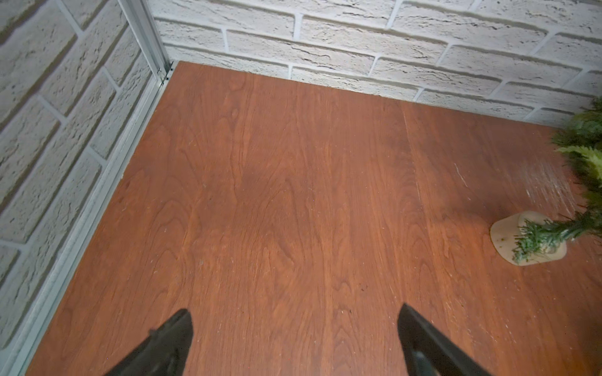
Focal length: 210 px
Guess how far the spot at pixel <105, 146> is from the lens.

371 millimetres.

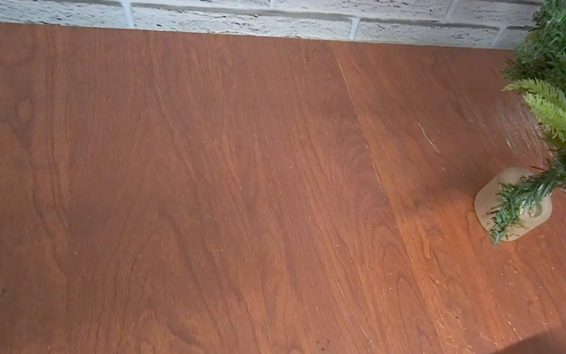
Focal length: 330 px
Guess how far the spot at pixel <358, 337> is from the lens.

305 millimetres.

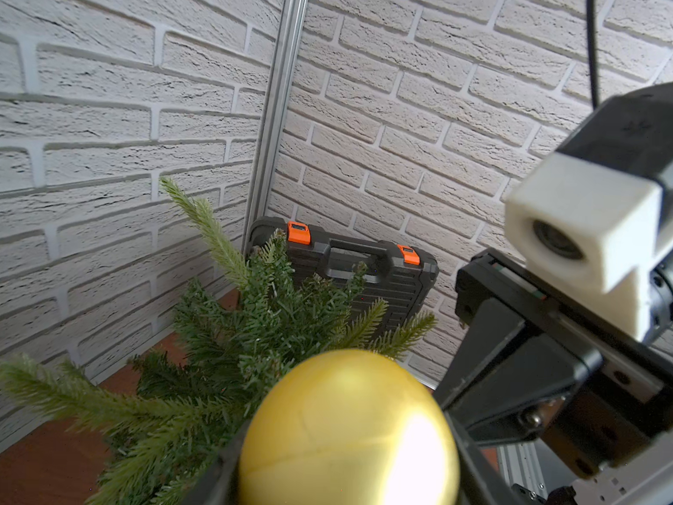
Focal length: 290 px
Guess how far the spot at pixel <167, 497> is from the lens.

169 millimetres.

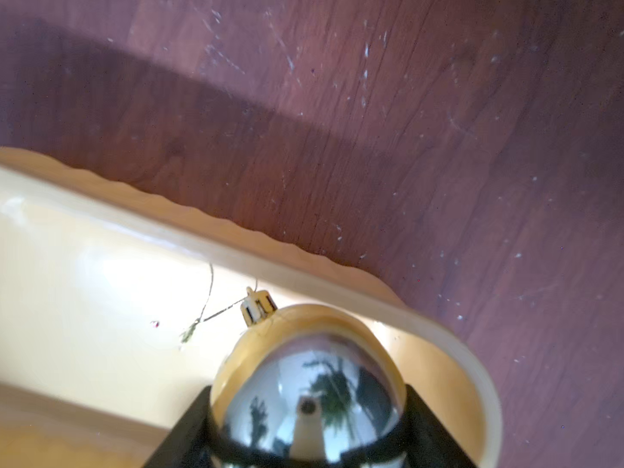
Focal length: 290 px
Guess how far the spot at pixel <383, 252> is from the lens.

147 millimetres.

